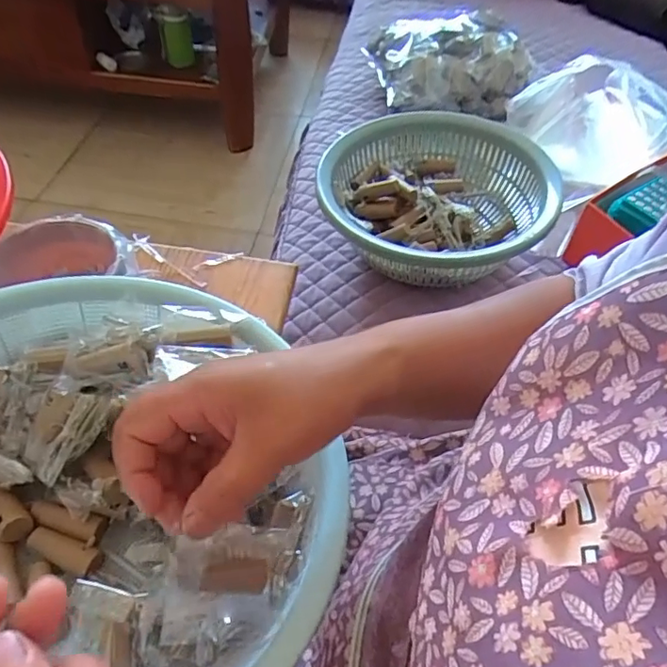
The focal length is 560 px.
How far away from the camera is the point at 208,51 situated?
1642 mm

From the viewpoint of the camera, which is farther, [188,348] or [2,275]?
[2,275]

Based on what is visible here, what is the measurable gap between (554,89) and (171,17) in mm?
1046

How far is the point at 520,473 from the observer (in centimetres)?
22.3

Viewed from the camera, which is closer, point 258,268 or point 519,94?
point 258,268

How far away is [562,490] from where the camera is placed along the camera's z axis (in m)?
0.204

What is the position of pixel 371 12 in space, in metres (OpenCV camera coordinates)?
(0.086, -0.722, 1.267)

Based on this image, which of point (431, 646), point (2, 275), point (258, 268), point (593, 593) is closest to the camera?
point (593, 593)

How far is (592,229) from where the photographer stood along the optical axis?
71.4 cm

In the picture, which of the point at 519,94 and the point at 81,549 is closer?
the point at 81,549

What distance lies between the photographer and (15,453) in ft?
1.328

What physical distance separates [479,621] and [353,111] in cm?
93.8

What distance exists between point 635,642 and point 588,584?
20 millimetres

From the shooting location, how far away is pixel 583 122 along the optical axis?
0.917m

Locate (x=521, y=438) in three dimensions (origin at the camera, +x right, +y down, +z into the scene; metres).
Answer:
(0.079, 0.044, 0.237)

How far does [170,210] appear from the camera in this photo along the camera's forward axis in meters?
1.481

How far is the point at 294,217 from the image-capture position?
835 millimetres

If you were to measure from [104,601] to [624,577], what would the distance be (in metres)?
0.303

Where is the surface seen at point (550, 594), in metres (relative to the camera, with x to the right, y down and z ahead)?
(0.071, 0.086, 0.184)

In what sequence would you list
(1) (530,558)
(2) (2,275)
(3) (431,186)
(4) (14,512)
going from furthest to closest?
1. (3) (431,186)
2. (2) (2,275)
3. (4) (14,512)
4. (1) (530,558)

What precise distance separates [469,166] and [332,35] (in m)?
1.605

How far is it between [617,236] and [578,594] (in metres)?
0.644

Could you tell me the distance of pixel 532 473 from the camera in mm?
219
